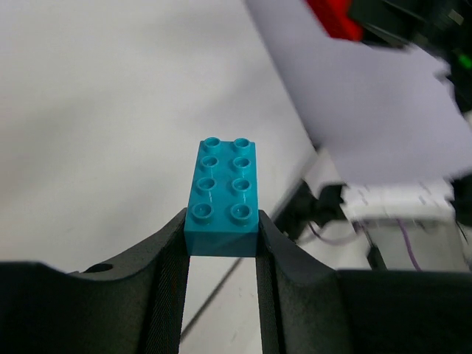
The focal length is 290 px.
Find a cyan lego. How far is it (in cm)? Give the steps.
Location: (222, 219)
Endpoints: (190, 196), (257, 198)
Apparent size = √((257 − 190)² + (198 − 196)²) = 67 px
Physical size ≈ 3.0 cm
Depth = focal length × physical size ÷ apparent size = 290 × 3.0 ÷ 67 = 13.0 cm
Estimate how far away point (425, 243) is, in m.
1.033
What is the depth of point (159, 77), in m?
0.530
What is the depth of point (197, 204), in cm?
12.0
